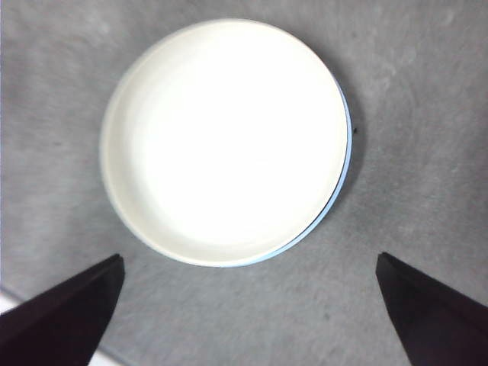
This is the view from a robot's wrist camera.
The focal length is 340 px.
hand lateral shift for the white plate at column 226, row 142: left: 2 cm
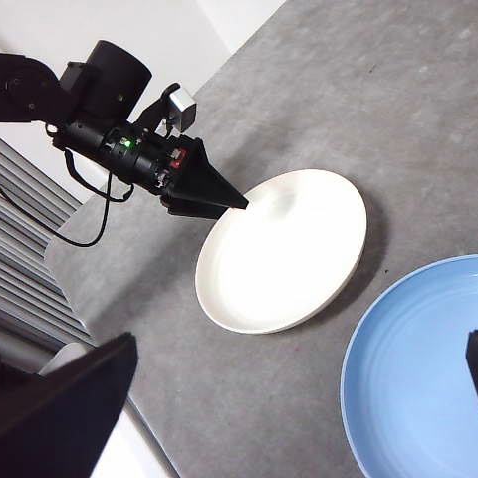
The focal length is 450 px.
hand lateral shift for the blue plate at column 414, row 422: right: 8 cm
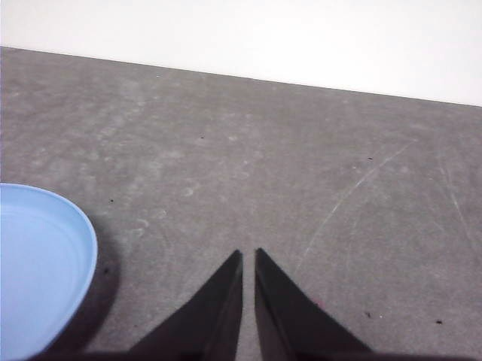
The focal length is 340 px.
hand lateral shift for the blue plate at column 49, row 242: left: 15 cm
